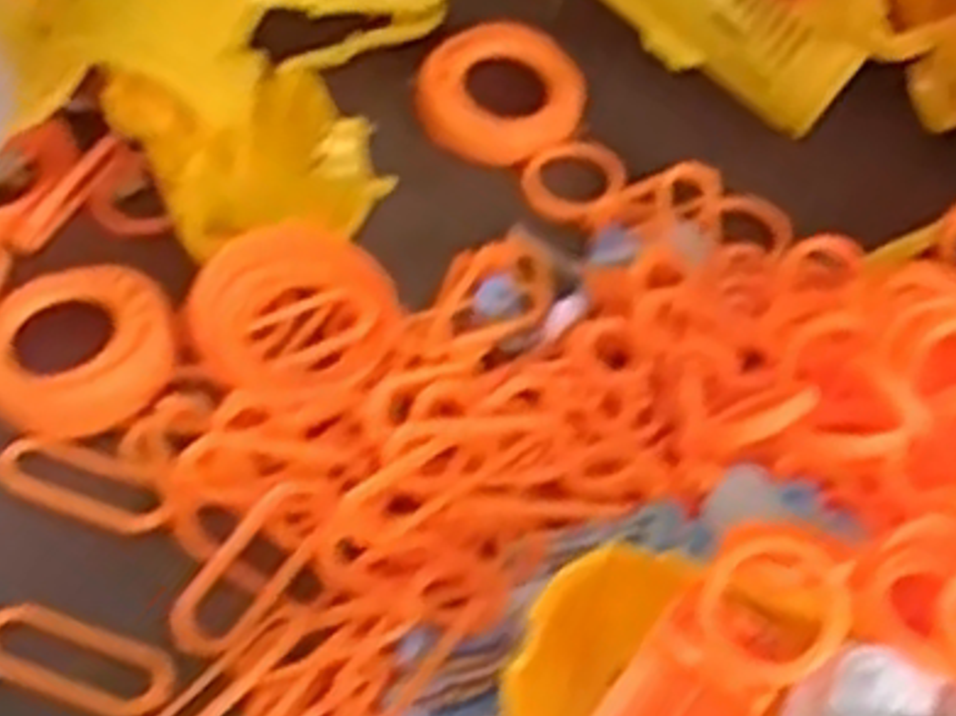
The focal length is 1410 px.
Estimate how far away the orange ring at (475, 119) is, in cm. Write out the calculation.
Edge pixels: (413, 94), (586, 94)
Actual size ≈ 6.2 cm
Size in pixels = 586 − 413 = 173 px
Depth = focal length × actual size ÷ size in pixels = 1410 × 6.2 ÷ 173 = 50.5 cm
